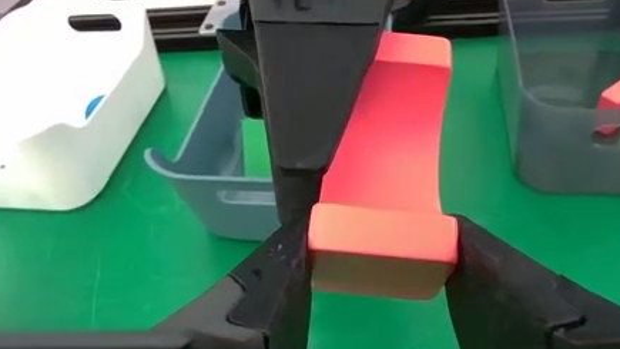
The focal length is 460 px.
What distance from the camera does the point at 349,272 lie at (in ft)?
0.308

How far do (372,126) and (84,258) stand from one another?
292mm

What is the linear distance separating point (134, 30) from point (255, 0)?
38.2cm

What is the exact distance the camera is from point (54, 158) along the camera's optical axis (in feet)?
1.080

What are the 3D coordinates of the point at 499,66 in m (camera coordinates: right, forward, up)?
(0.166, 0.394, 0.095)

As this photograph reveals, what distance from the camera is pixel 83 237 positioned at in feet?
1.137

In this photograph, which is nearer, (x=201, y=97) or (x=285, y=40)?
(x=285, y=40)

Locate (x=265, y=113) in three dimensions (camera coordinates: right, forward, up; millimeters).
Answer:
(-9, 100, 13)

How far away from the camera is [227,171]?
0.364 m

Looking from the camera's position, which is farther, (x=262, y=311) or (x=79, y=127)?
(x=79, y=127)

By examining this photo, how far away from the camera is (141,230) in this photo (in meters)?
0.343

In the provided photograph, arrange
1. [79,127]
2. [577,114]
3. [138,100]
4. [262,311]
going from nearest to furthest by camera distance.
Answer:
[262,311] → [577,114] → [79,127] → [138,100]

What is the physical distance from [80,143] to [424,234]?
1.045 ft

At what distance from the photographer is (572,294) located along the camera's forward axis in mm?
66

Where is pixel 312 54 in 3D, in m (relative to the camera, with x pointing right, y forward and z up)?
(0.001, 0.099, 0.026)

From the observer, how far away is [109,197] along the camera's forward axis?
1.216ft

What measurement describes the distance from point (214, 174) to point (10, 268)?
156 millimetres

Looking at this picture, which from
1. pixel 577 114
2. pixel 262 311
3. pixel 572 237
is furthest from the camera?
pixel 572 237

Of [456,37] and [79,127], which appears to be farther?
[456,37]

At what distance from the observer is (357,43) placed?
99 mm

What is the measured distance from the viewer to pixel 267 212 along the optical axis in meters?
0.279

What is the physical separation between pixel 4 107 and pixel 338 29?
41.7 cm

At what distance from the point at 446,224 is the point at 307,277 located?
29 millimetres
